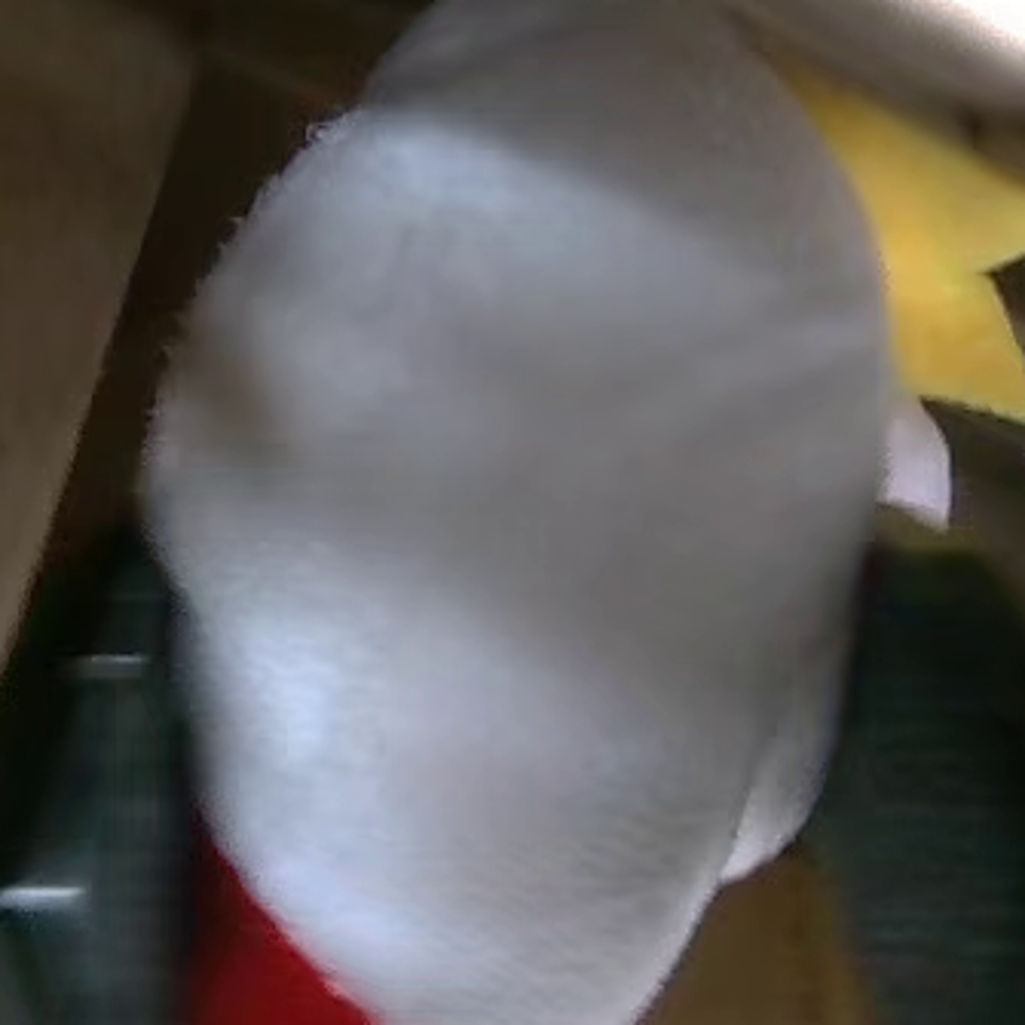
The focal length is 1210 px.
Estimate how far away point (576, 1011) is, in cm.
7.3
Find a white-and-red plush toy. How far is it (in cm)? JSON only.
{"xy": [524, 549], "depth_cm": 6.9}
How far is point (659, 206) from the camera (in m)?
0.076
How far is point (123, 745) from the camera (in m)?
0.064
